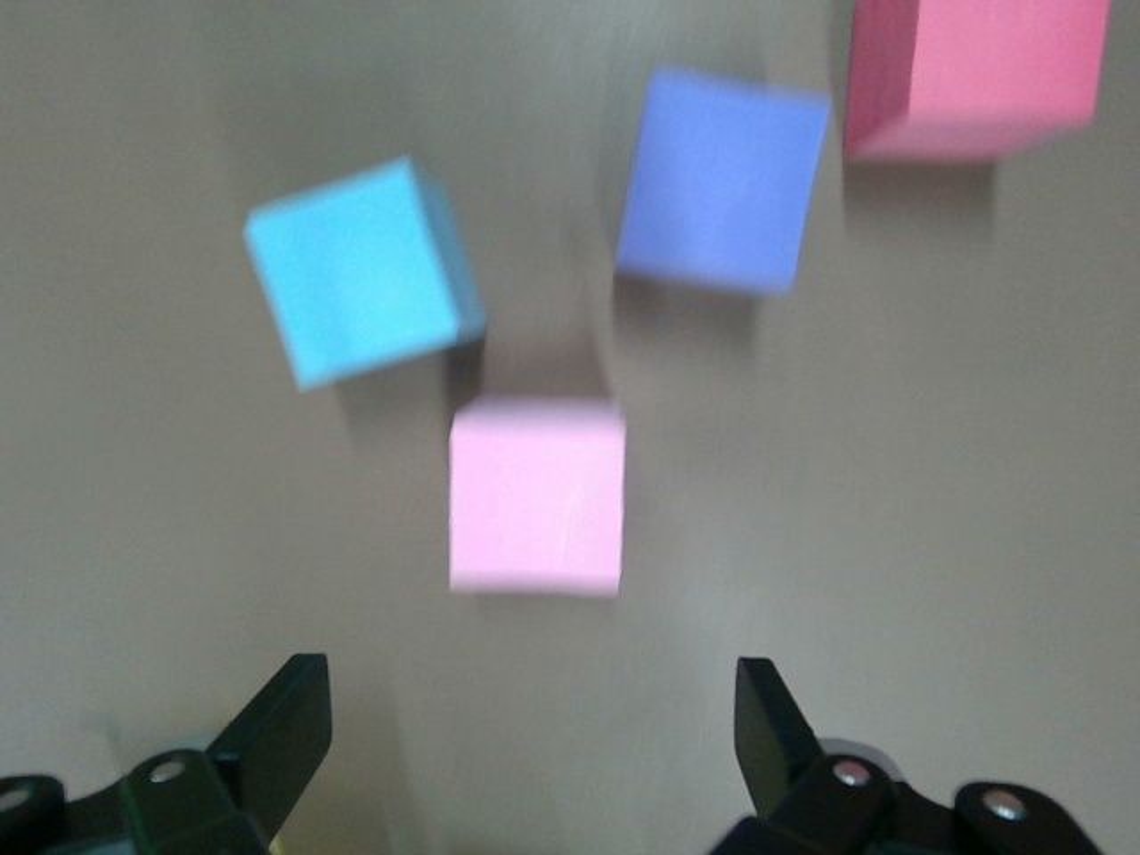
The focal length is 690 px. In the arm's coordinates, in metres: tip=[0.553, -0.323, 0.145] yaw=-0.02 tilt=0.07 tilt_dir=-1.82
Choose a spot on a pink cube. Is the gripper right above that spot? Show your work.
Pink cube: pixel (533, 496)
Where the gripper would land: (551, 565)
Gap right in the image ≈ -0.006 m
Gap up in the image ≈ 0.026 m
Image right, in the arm's axes = (cos(yaw), sin(yaw)) = (cos(-0.02), sin(-0.02)) = (1.000, -0.020)
Image up, in the arm's axes = (-sin(yaw), cos(yaw)) = (0.020, 1.000)
Move = gap right × image right + gap up × image up = -0.006 × (1.000, -0.020) + 0.026 × (0.020, 1.000) = (-0.005, 0.026) m
New position = tip + move = (0.553, -0.323) + (-0.005, 0.026) = (0.548, -0.297) m
Length of the move = √((-0.005)² + 0.026²) = 0.026 m
Lined up (within 0.02 m)? 0.026 ≥ 0.02, so no
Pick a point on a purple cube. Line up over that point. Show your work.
Purple cube: pixel (724, 180)
Where the gripper would land: (551, 565)
Gap right in the image ≈ 0.061 m
Gap up in the image ≈ 0.133 m
Image right, in the arm's axes = (cos(yaw), sin(yaw)) = (cos(-0.02), sin(-0.02)) = (1.000, -0.020)
Image up, in the arm's axes = (-sin(yaw), cos(yaw)) = (0.020, 1.000)
Move = gap right × image right + gap up × image up = 0.061 × (1.000, -0.020) + 0.133 × (0.020, 1.000) = (0.064, 0.132) m
New position = tip + move = (0.553, -0.323) + (0.064, 0.132) = (0.617, -0.191) m
Length of the move = √(0.064² + 0.132²) = 0.147 m
Lined up before moving (within 0.02 m)? 0.147 ≥ 0.02, so no
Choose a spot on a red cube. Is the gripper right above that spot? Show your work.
Red cube: pixel (971, 70)
Where the gripper would land: (551, 565)
Gap right in the image ≈ 0.141 m
Gap up in the image ≈ 0.165 m
Image right, in the arm's axes = (cos(yaw), sin(yaw)) = (cos(-0.02), sin(-0.02)) = (1.000, -0.020)
Image up, in the arm's axes = (-sin(yaw), cos(yaw)) = (0.020, 1.000)
Move = gap right × image right + gap up × image up = 0.141 × (1.000, -0.020) + 0.165 × (0.020, 1.000) = (0.144, 0.162) m
New position = tip + move = (0.553, -0.323) + (0.144, 0.162) = (0.697, -0.161) m
Length of the move = √(0.144² + 0.162²) = 0.217 m
Lined up (within 0.02 m)? 0.217 ≥ 0.02, so no
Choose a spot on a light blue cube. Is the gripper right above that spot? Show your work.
Light blue cube: pixel (362, 268)
Where the gripper would land: (551, 565)
Gap right in the image ≈ -0.061 m
Gap up in the image ≈ 0.108 m
Image right, in the arm's axes = (cos(yaw), sin(yaw)) = (cos(-0.02), sin(-0.02)) = (1.000, -0.020)
Image up, in the arm's axes = (-sin(yaw), cos(yaw)) = (0.020, 1.000)
Move = gap right × image right + gap up × image up = -0.061 × (1.000, -0.020) + 0.108 × (0.020, 1.000) = (-0.059, 0.109) m
New position = tip + move = (0.553, -0.323) + (-0.059, 0.109) = (0.494, -0.214) m
Length of the move = √((-0.059)² + 0.109²) = 0.124 m
Lined up (within 0.02 m)? 0.124 ≥ 0.02, so no
